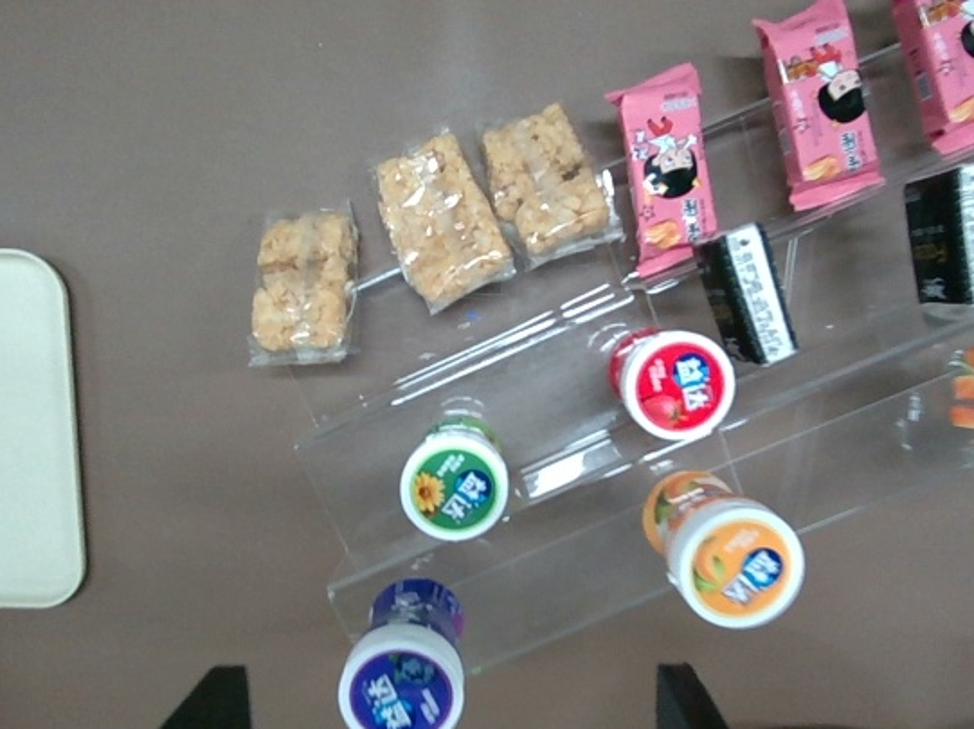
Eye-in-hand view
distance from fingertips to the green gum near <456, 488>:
200 mm
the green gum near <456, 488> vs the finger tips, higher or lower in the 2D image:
higher
